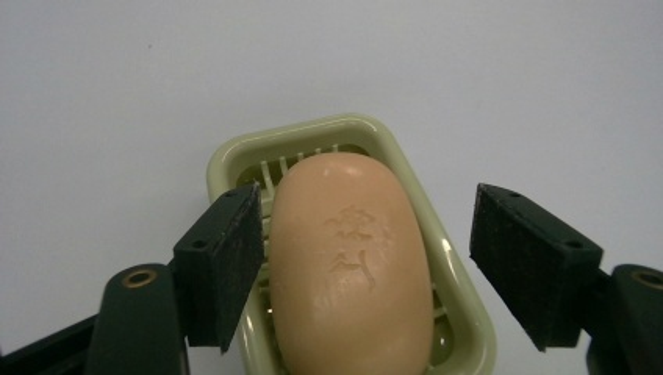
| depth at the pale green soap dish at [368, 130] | 6.2 in |
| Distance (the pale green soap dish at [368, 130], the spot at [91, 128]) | 5.8 in |
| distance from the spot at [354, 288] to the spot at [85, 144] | 6.8 in |
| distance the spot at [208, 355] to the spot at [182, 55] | 6.9 in |
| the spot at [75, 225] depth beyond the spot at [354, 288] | 3.2 in |
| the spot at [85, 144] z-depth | 6.9 in |
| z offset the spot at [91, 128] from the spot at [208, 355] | 1.9 in |
